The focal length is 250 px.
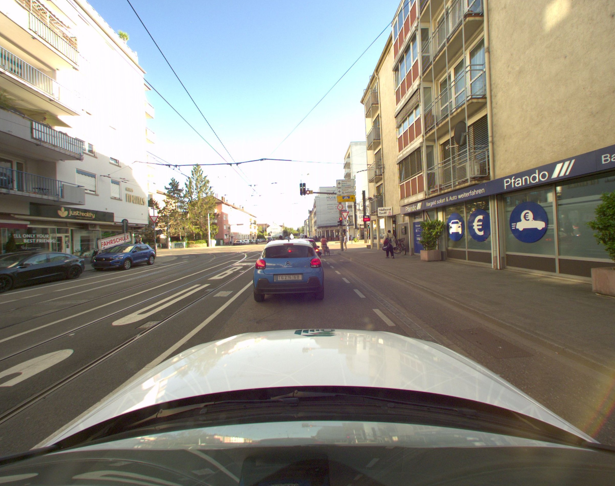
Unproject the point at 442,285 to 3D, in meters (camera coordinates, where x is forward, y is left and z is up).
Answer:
(6.53, -3.58, -1.10)

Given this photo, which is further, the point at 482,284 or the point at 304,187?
the point at 304,187

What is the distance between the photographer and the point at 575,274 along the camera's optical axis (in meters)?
5.94

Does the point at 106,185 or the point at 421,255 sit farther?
the point at 106,185

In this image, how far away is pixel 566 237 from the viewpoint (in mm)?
6131

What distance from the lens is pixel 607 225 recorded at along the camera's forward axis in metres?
4.35

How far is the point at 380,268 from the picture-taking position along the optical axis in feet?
33.6

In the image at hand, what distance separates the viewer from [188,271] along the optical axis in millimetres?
12778

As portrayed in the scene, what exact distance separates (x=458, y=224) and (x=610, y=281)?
19.6 feet

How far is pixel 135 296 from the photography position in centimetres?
707

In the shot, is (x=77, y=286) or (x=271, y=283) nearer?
(x=271, y=283)

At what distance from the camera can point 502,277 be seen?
679 centimetres

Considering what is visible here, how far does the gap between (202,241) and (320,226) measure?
32.8 meters

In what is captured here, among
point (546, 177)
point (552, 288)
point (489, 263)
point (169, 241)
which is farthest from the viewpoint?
point (169, 241)

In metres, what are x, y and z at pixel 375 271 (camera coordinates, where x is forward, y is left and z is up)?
(10.35, -2.84, -1.15)

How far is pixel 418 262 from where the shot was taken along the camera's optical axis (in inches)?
436

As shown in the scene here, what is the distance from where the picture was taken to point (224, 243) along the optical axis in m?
68.6

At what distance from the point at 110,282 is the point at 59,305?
3.95 meters

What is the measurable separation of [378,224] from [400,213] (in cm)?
472

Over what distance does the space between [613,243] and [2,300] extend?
15.6m

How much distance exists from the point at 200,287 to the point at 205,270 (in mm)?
4579

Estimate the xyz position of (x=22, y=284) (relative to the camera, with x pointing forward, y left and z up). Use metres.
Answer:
(10.14, 11.36, -1.61)

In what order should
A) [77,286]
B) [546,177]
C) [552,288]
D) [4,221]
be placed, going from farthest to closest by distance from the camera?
[4,221] > [77,286] > [546,177] > [552,288]
